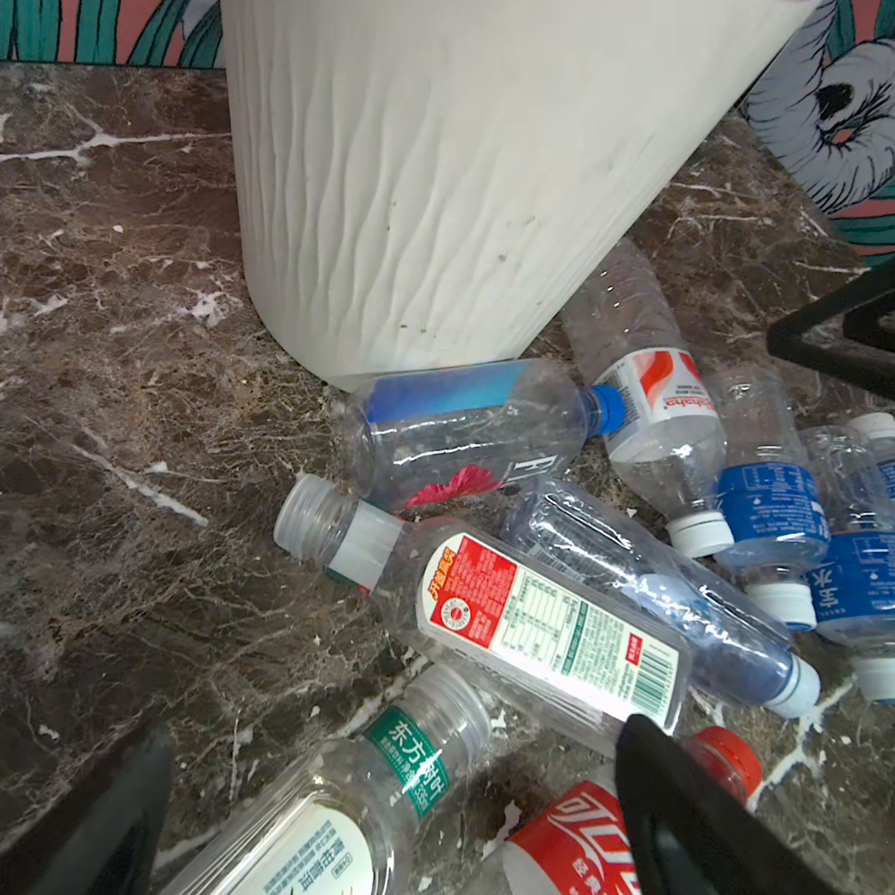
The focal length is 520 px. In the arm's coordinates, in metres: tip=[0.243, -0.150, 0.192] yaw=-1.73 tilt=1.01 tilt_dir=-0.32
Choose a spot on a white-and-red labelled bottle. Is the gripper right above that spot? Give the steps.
White-and-red labelled bottle: pixel (561, 875)
Where the gripper would land: (298, 758)
Offset right in the image ≈ 0.103 m
Offset up in the image ≈ -0.038 m
Image right, in the arm's axes = (cos(yaw), sin(yaw)) = (cos(-1.73), sin(-1.73)) = (-0.159, -0.987)
Image up, in the arm's axes = (-sin(yaw), cos(yaw)) = (0.987, -0.159)
Move = offset right × image right + offset up × image up = 0.103 × (-0.159, -0.987) + (-0.038) × (0.987, -0.159) = (-0.054, -0.096) m
New position = tip + move = (0.243, -0.150) + (-0.054, -0.096) = (0.189, -0.246) m
Length of the move = √((-0.054)² + (-0.096)²) = 0.110 m
Lined up (within 0.02 m)? 0.110 ≥ 0.02, so no
